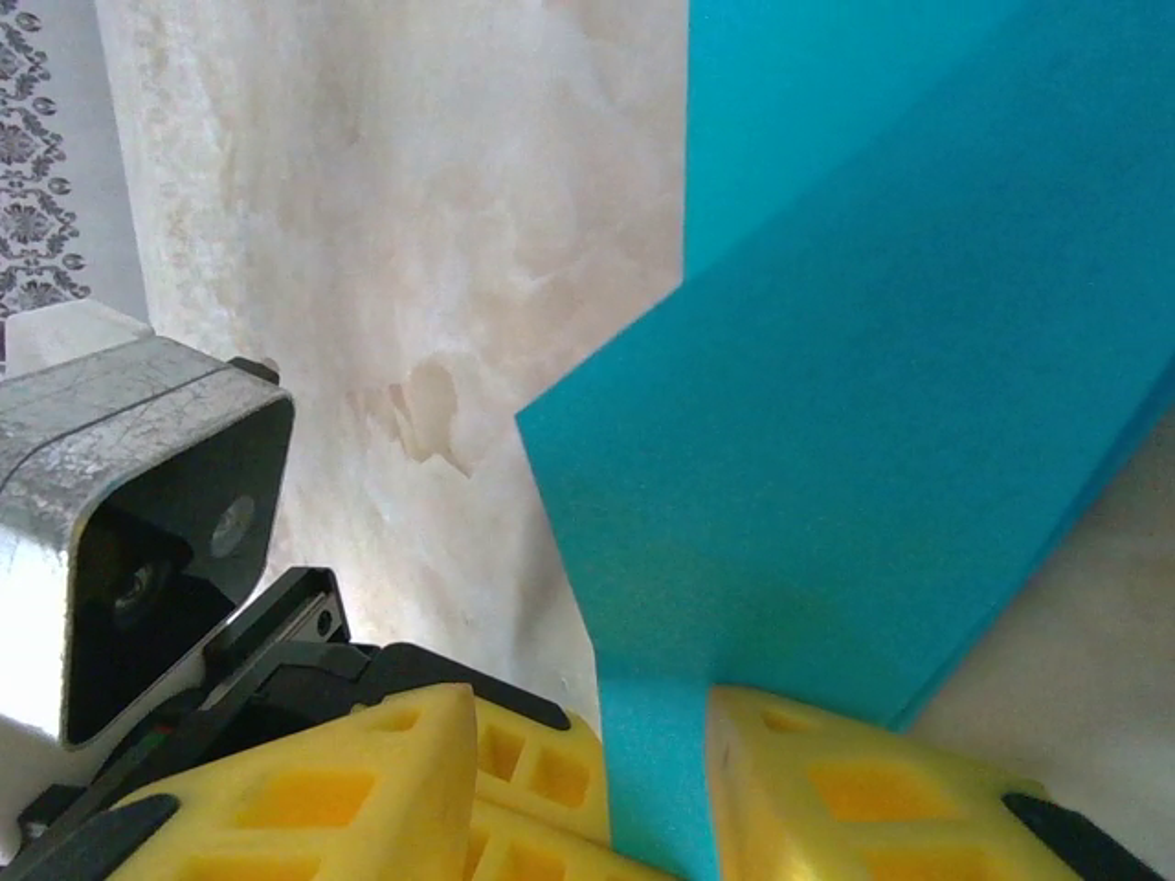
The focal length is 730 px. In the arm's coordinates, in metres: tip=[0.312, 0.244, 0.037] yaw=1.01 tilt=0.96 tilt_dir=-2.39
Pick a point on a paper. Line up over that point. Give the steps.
Paper: pixel (882, 423)
Spot straight below the gripper: (639, 700)
Gap right in the image ~ 0.028 m
Gap up in the image ~ 0.042 m
Image right, in the arm's axes = (cos(yaw), sin(yaw)) = (cos(1.01), sin(1.01)) = (0.532, 0.847)
Image up, in the arm's axes = (-sin(yaw), cos(yaw)) = (-0.847, 0.532)
Move = gap right * image right + gap up * image up = 0.028 * (0.532, 0.847) + 0.042 * (-0.847, 0.532) = (-0.021, 0.046) m
New position = tip + move = (0.312, 0.244) + (-0.021, 0.046) = (0.291, 0.290) m
Distance to move = sqrt((-0.021)**2 + 0.046**2) = 0.051 m
Lined up before moving (within 0.02 m)? 0.051 >= 0.02, so no
